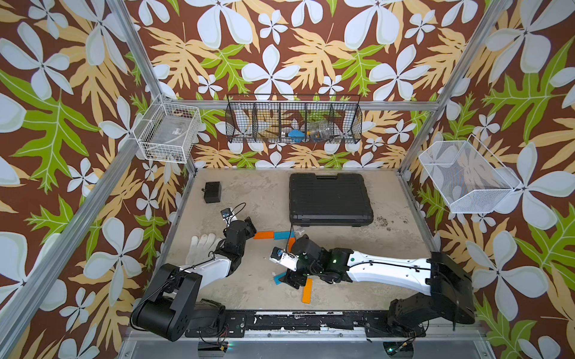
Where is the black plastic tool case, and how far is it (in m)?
(341, 199), 1.008 m
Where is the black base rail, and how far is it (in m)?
(374, 325), 0.761 m
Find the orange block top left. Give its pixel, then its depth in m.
(263, 234), 0.985 m
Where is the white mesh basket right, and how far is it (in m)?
(469, 179), 0.812 m
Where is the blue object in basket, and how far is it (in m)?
(296, 135), 0.964 m
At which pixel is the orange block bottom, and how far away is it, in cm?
(306, 297), 81.3 cm
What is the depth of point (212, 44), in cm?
79.7
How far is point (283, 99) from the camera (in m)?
0.953
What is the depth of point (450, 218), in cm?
91.1
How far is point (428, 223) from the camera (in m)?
1.073
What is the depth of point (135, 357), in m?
0.709
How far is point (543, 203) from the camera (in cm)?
56.9
